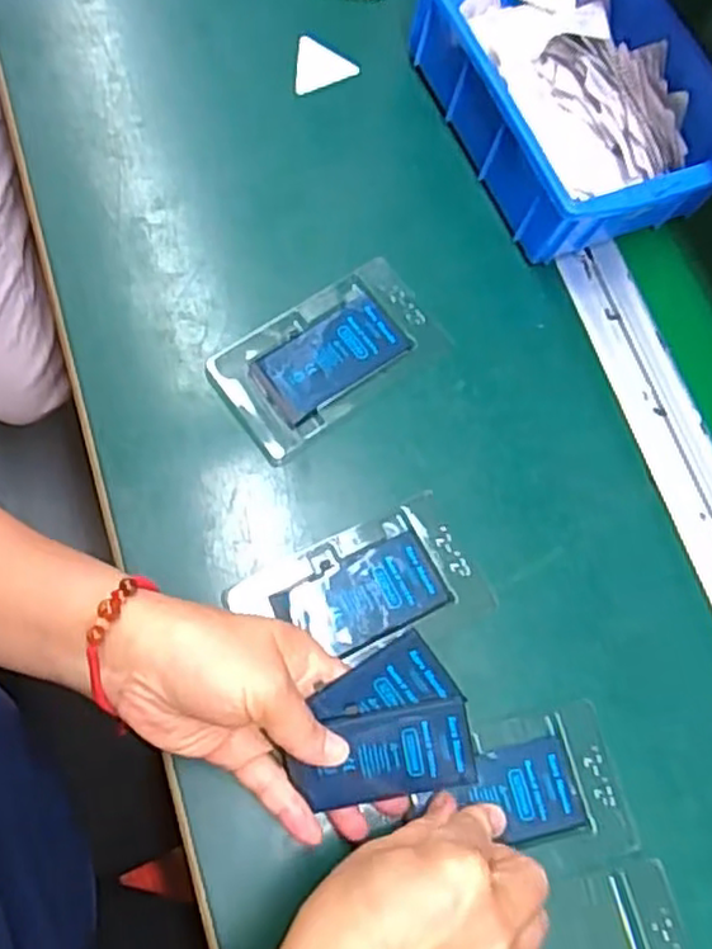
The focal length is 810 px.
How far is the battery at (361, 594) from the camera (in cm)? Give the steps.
Edges: (276, 617), (422, 542)
Real size ≈ 8.6 cm
Apparent size = sqrt((422 - 276)^2 + (617 - 542)^2) = 164 px
Depth = focal length * real size / apparent size = 810 * 8.6 / 164 = 42.5 cm
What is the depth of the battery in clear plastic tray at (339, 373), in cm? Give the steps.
Edges: (236, 419), (409, 291)
Real size ≈ 12.5 cm
Apparent size = sqrt((409 - 236)^2 + (419 - 291)^2) = 215 px
Depth = focal length * real size / apparent size = 810 * 12.5 / 215 = 47.1 cm
